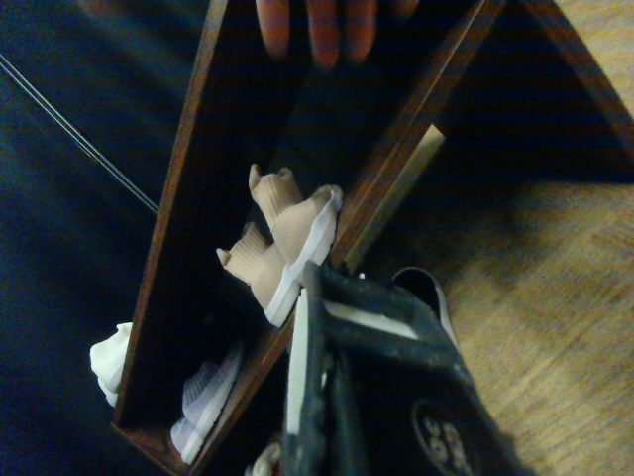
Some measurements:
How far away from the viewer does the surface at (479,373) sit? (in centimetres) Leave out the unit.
17.4
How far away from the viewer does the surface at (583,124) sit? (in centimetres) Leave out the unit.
15.5
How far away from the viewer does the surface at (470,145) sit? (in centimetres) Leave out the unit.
31.0
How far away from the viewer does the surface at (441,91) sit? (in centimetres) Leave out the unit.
14.7
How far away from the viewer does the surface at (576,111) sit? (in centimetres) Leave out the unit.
15.2
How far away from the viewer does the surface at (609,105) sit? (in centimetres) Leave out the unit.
13.6
